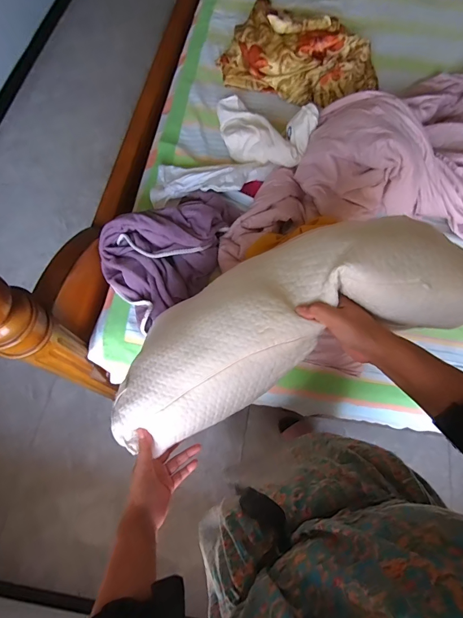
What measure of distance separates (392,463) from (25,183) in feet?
6.609

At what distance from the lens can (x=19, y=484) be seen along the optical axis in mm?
1300

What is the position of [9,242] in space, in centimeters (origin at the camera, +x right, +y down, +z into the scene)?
(-103.0, -31.1, 168.5)

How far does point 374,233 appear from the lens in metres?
0.442

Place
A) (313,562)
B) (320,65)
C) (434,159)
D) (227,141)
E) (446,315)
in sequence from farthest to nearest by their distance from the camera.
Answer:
(320,65)
(227,141)
(434,159)
(446,315)
(313,562)

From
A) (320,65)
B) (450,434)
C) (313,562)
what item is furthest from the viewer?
(320,65)

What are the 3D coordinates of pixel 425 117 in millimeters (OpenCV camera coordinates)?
(582, -574, 1036)

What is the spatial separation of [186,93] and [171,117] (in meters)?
0.098

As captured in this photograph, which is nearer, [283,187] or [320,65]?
[283,187]

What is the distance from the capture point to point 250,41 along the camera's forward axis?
3.715 ft

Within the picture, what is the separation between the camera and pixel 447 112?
1118 millimetres

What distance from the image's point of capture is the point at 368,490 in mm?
410

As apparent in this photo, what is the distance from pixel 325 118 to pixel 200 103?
0.428 metres

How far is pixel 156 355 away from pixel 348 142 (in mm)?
654

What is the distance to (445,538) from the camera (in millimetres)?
259

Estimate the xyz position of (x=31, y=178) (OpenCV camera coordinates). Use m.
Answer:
(-1.001, -0.654, 1.819)

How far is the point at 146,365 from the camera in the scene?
20.86 inches

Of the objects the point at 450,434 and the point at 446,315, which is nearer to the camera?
the point at 450,434

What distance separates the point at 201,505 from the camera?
4.152 feet

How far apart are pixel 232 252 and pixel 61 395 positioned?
0.947m

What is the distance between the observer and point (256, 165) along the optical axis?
98.8 centimetres

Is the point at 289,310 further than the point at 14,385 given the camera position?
No

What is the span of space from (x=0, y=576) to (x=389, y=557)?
1.448 m
